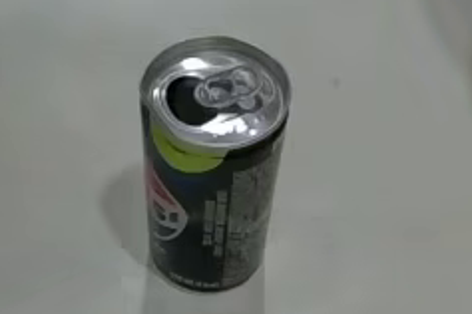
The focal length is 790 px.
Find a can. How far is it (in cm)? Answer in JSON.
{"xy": [212, 165], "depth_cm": 26.3}
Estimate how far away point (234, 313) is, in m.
0.334
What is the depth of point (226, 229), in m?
0.298
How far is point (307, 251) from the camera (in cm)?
35.4
